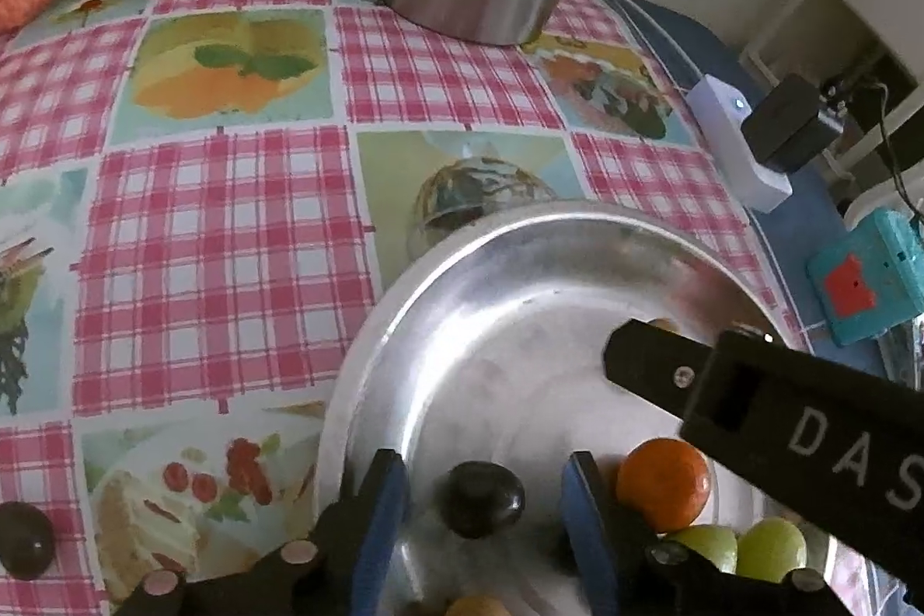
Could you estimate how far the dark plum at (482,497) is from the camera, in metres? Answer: 0.15 metres
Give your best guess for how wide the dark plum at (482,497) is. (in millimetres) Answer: 29 millimetres
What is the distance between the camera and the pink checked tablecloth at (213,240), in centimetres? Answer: 17 centimetres
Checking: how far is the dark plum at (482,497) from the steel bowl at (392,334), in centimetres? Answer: 6 centimetres
